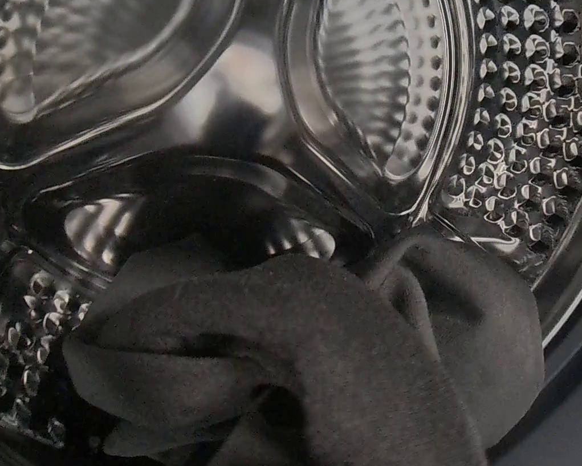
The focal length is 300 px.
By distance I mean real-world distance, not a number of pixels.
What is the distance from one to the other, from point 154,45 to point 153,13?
0.96 inches

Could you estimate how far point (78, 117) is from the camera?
198 millimetres

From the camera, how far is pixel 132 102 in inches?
7.61

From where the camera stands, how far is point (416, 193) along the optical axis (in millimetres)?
330

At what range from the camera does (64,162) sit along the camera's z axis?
0.717 ft

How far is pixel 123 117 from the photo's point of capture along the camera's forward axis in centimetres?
19.8

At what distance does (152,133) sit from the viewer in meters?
0.209

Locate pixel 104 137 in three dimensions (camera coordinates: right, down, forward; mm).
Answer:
(-150, -67, 208)

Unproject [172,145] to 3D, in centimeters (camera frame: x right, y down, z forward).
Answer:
(-9.2, -6.3, 21.4)

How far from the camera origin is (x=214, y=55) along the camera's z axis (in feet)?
0.570

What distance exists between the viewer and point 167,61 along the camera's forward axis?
0.583 ft

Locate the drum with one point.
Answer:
(133, 6)

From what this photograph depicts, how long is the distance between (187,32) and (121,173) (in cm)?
12.4
